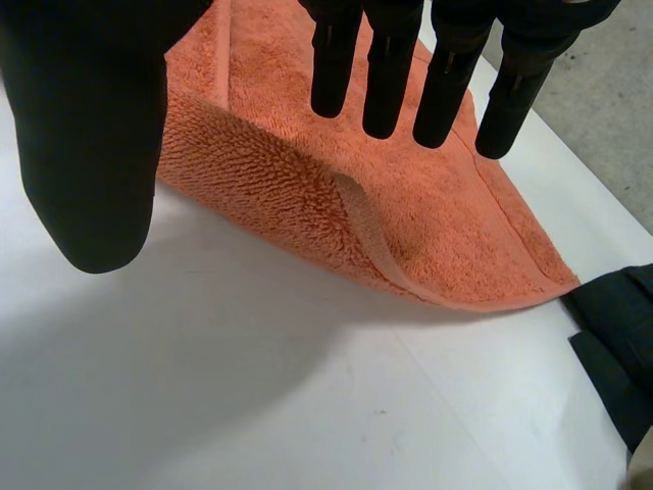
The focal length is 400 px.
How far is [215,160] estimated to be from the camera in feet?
0.442

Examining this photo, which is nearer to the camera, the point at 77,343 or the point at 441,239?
the point at 77,343

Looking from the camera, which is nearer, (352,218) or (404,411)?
(352,218)

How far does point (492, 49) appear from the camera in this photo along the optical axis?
2.017 ft

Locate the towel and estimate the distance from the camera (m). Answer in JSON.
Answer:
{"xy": [429, 214], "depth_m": 0.242}

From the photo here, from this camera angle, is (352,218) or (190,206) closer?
(352,218)

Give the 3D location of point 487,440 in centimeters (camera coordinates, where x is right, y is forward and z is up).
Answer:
(7.2, 17.6, -8.8)

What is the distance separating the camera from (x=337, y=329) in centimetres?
16.7

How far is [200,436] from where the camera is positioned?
124 mm

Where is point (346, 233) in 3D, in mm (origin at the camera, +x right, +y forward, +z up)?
(8, 134, 3)

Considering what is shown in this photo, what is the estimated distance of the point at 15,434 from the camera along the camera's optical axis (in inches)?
4.13

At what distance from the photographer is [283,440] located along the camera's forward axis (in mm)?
134

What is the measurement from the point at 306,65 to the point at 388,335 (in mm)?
172

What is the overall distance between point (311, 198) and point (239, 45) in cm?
14.8

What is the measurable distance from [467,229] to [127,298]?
0.203 meters

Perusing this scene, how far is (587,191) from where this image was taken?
49.6 cm

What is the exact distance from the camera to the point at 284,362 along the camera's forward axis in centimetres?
14.8

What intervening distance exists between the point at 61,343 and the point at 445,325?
6.39 inches
